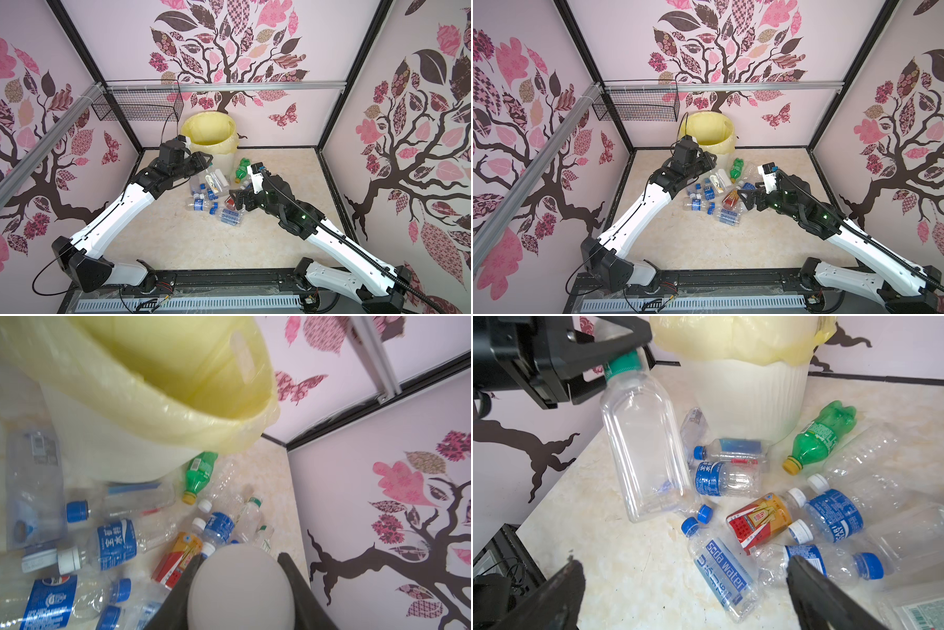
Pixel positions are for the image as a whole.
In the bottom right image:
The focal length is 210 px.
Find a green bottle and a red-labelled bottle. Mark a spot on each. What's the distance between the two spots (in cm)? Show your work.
Green bottle: at (818, 433), depth ≈ 37.8 cm
Red-labelled bottle: at (757, 520), depth ≈ 33.3 cm
Gap across the image ≈ 18.4 cm
Depth gap = 37.8 - 33.3 = 4.5 cm
Distance = √(gap across the image² + depth gap²) = √(18.4² + 4.5²) = 18.9 cm
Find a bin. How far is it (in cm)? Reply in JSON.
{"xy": [744, 400], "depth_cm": 36.1}
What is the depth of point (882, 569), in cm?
27.2
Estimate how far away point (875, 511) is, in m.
0.29
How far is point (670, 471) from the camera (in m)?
0.18
